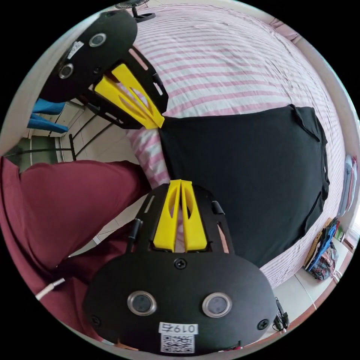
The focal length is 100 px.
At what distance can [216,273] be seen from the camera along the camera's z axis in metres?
0.039

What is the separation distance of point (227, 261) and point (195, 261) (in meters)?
0.018

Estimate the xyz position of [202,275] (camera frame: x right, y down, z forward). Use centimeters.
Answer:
(1.0, 4.6, 3.9)

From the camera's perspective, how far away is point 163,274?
0.039 m

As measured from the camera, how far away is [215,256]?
0.153 feet

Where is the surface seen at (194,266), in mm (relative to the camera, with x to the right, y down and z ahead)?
(7, 43, 43)

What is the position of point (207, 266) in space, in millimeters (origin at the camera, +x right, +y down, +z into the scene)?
(13, 43, 42)

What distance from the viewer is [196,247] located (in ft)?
0.191

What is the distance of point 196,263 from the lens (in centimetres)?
4.4

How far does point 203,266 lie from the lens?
4.2cm

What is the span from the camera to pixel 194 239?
62mm

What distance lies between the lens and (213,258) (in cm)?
4.6

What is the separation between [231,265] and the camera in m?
0.042
